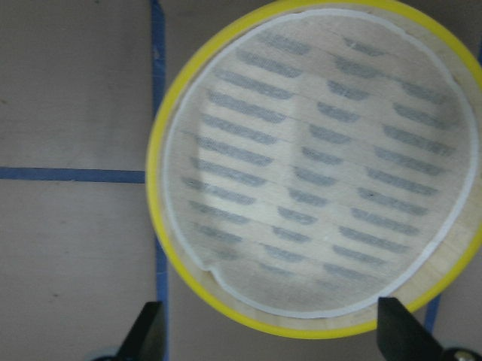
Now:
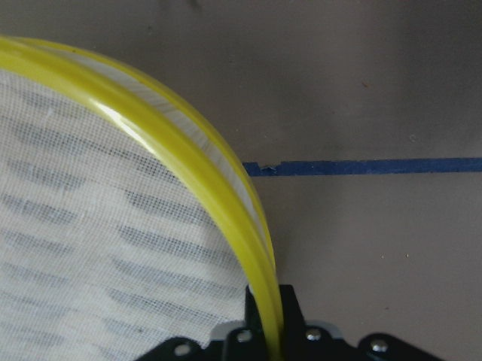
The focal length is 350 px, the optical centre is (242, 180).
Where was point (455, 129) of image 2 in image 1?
[87, 144]
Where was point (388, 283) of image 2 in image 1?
[54, 273]
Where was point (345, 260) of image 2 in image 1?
[12, 252]
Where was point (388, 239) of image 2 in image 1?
[46, 236]
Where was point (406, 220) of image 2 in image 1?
[58, 221]
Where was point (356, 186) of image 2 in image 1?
[9, 189]
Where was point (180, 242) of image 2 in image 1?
out of view
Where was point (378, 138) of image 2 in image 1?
[20, 149]
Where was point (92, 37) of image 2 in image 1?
out of view
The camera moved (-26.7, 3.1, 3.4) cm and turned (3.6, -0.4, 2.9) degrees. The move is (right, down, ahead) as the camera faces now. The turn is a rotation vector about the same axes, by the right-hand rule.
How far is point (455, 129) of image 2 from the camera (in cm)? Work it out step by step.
Same point in image 1: (87, 144)
Lens distortion: small
With the camera's turn undone = (87, 144) rotated by (-3.6, 0.4, -2.9) degrees = (89, 174)
Shift in x = 89 − 455 = -366 px
Pixels from centre = 89 − 242 = -153 px
Depth = (focal length × move right − pixels from centre × move ahead) / shift = (350 × (-26.7) − (-153) × 3.4) / (-366) = (-9345 − (-520.2)) / (-366) = -8824.8 / (-366) = 24.1 cm
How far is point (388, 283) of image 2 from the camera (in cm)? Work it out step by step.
Same point in image 1: (54, 273)
Lens distortion: small
With the camera's turn undone = (54, 273) rotated by (-3.6, 0.4, -2.9) degrees = (59, 306)
Shift in x = 59 − 388 = -329 px
Pixels from centre = 59 − 242 = -183 px
Depth = (focal length × move right − pixels from centre × move ahead) / shift = (350 × (-26.7) − (-183) × 3.4) / (-329) = (-9345 − (-622.2)) / (-329) = -8722.8 / (-329) = 26.5 cm
